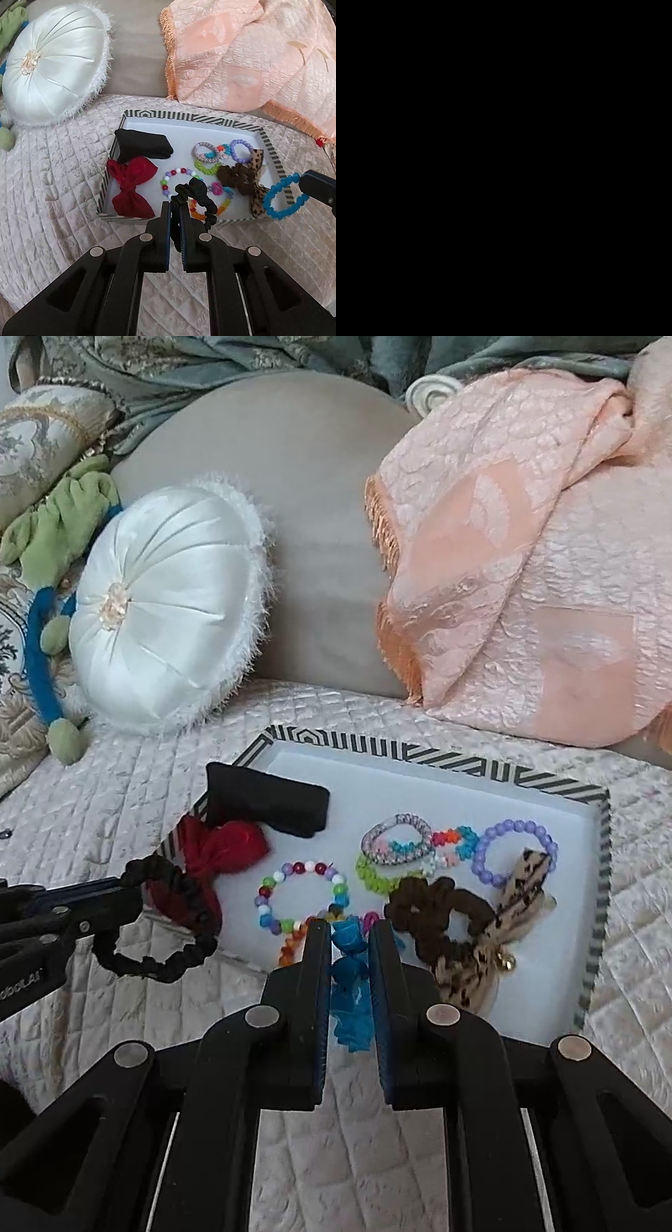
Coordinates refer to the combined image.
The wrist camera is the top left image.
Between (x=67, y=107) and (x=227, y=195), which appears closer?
(x=227, y=195)

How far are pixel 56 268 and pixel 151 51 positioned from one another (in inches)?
20.74

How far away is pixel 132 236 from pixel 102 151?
0.578 ft

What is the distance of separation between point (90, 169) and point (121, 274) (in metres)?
0.253

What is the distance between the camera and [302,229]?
0.734 ft

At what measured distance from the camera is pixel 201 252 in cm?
7.1

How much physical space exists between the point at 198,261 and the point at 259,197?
21.6 centimetres

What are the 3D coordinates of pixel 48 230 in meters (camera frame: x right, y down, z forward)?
(-0.193, 0.099, 0.188)

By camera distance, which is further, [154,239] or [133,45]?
[133,45]

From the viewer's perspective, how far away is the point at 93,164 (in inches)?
10.94

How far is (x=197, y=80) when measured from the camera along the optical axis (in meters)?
0.371

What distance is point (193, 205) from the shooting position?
0.785ft

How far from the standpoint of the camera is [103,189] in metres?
0.216

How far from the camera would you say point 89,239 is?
197mm

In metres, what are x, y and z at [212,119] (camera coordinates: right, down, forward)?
(0.099, -0.109, 0.334)

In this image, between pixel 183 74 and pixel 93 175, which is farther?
pixel 183 74

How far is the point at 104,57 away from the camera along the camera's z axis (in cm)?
29.5

